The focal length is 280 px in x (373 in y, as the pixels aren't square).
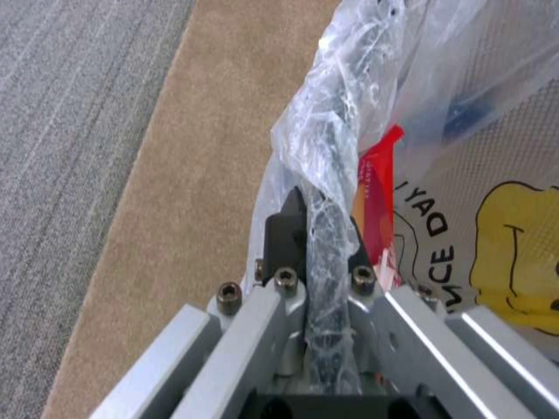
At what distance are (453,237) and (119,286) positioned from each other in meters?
0.449

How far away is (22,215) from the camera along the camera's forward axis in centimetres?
47.5

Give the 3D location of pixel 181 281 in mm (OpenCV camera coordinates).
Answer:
(-155, 85, 454)

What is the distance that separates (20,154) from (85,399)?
367mm

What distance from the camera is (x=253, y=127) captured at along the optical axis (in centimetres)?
59.1

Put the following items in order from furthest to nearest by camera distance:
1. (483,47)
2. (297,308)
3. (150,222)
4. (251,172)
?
(251,172)
(150,222)
(483,47)
(297,308)

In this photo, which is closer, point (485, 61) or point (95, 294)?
point (485, 61)

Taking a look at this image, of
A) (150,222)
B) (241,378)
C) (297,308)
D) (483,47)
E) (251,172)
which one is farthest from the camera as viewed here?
(251,172)

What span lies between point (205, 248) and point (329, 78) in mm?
392

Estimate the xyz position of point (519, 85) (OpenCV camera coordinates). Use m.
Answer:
(0.149, -0.058, 0.173)

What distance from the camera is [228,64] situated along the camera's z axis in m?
0.643

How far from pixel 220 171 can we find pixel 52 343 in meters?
0.333

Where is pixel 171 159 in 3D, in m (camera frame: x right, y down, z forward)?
(-0.199, -0.073, 0.532)

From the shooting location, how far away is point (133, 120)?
570mm

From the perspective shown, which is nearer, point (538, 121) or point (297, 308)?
point (297, 308)

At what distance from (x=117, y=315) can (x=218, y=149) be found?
10.91 inches

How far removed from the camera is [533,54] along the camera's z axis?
0.527 feet

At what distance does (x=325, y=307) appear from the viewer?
0.338 feet

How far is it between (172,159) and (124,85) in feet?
0.642

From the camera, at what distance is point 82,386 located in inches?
15.11

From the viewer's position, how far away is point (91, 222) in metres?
0.493

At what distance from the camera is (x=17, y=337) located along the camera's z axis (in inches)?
16.48

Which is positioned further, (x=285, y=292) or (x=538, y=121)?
(x=538, y=121)
